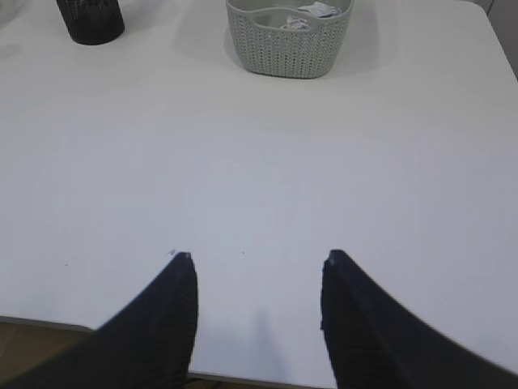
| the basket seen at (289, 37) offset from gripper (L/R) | Right 4.6 cm |
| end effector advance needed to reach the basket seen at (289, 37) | 39.6 cm |
